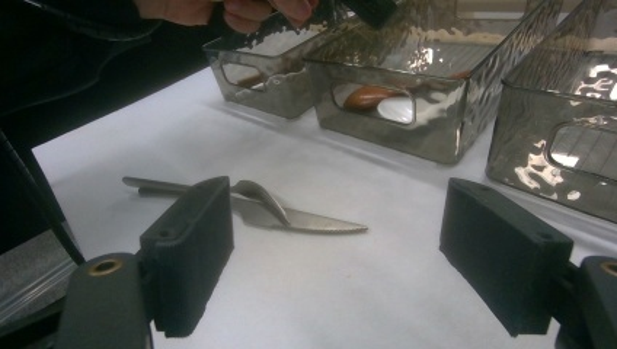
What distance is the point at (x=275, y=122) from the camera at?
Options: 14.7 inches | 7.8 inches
14.7 inches
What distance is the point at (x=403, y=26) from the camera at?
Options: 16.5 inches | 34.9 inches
16.5 inches
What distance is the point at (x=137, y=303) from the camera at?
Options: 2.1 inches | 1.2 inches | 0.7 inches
2.1 inches
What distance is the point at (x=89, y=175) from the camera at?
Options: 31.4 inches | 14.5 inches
14.5 inches
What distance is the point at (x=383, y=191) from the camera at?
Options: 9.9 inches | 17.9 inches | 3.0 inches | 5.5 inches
9.9 inches
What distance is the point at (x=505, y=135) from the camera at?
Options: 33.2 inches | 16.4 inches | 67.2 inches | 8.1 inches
8.1 inches
